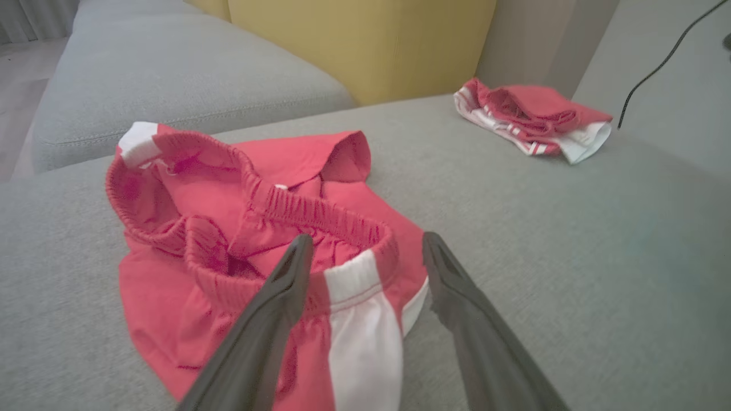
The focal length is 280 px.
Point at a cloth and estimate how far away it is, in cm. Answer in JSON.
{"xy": [526, 113], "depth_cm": 33.9}
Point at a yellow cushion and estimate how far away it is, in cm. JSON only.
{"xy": [397, 47], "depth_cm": 55.0}
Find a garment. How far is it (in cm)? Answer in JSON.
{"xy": [214, 201], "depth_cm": 16.2}
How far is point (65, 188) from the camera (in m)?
0.225
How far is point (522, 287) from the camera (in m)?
0.183
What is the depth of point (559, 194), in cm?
26.6
